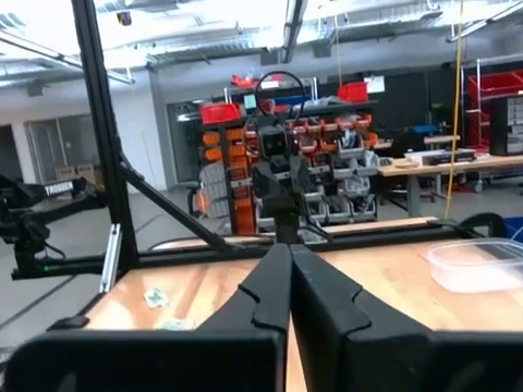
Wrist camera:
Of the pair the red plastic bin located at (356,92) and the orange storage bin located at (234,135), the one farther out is the orange storage bin.
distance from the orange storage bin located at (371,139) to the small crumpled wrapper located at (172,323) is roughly 2030 mm
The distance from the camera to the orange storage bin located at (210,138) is 2900 mm.
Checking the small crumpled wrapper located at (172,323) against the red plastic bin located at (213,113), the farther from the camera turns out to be the red plastic bin.
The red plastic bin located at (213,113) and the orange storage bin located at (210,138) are 257 mm apart.
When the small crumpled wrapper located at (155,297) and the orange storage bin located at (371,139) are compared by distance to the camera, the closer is the small crumpled wrapper.
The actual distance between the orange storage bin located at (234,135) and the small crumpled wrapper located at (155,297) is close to 2223 mm.
